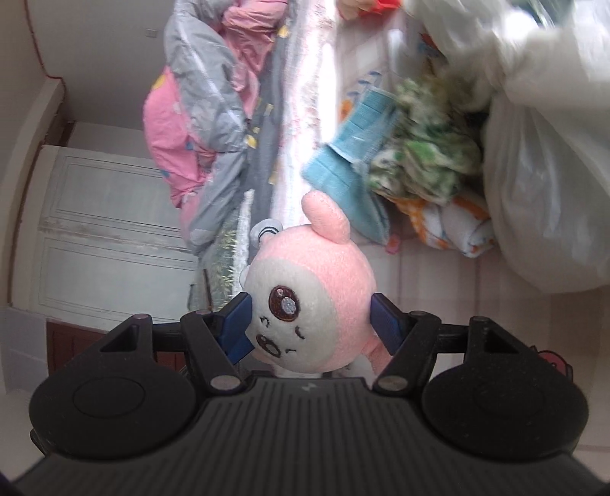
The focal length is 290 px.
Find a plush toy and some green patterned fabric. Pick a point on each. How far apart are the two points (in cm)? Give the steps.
Plush toy: pixel (310, 285), depth ~ 11.9 cm
Green patterned fabric: pixel (431, 148), depth ~ 13.3 cm
Offset in the image plane ~ 9.0 cm
Depth offset = 13.3 - 11.9 = 1.4 cm
Straight-line distance = sqrt(offset in the image plane**2 + depth offset**2) = sqrt(9.0**2 + 1.4**2) = 9.1 cm
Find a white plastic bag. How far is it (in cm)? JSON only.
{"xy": [541, 200], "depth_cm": 8.1}
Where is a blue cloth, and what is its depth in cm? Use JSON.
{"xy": [337, 169], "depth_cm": 31.5}
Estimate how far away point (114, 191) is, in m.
2.27
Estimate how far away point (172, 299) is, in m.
2.38
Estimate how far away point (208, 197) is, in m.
0.96
